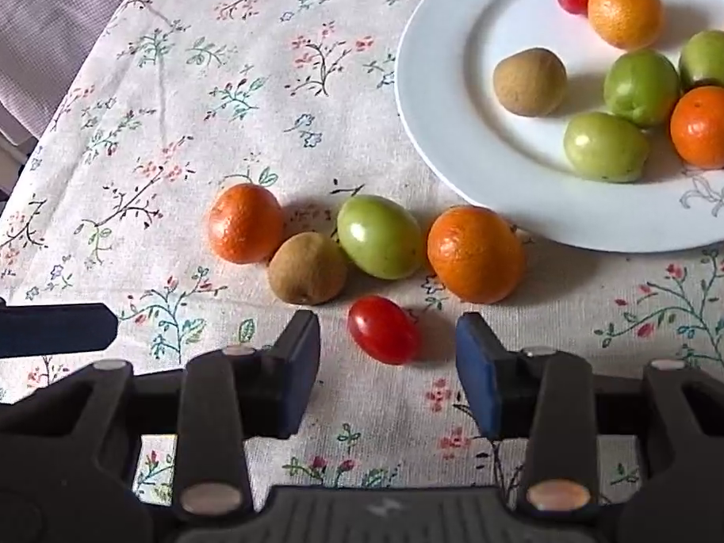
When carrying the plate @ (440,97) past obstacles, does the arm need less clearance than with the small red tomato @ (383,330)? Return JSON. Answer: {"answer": "no"}
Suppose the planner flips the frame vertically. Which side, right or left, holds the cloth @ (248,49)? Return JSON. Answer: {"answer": "left"}
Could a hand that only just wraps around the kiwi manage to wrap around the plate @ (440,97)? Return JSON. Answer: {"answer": "no"}
